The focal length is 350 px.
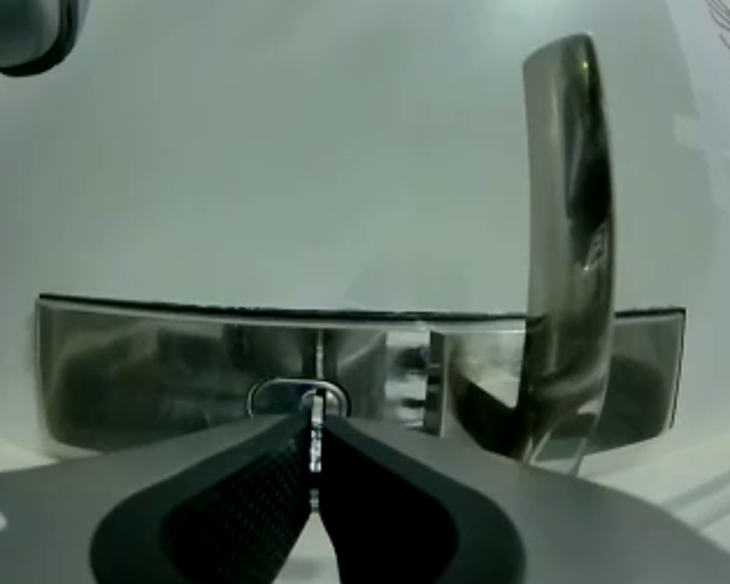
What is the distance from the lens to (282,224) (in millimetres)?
145

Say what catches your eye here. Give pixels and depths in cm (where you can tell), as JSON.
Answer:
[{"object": "lock", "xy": [298, 401]}, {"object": "steel plate", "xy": [140, 366], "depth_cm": 13.1}, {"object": "handle", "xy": [566, 229], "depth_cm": 9.0}]

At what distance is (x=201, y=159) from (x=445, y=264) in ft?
0.392

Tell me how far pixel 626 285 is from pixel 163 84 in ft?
0.841

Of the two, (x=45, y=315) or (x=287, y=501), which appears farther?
(x=45, y=315)

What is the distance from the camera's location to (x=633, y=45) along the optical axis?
15.9cm

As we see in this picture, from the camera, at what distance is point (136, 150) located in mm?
134

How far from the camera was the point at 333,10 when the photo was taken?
0.459ft

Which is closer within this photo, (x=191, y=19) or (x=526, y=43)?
(x=191, y=19)

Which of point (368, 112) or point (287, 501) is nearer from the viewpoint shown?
point (287, 501)

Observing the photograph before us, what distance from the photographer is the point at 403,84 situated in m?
0.147

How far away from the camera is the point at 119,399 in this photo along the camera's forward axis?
0.131 metres

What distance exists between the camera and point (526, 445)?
0.117 meters

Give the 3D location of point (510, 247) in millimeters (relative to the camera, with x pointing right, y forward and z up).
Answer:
(68, 158, 19)

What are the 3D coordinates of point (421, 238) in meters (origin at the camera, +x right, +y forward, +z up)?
(0.025, 0.153, 0.023)

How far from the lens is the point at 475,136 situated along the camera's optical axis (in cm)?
15.2

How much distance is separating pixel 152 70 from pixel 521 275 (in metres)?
0.205

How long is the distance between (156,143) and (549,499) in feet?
0.621
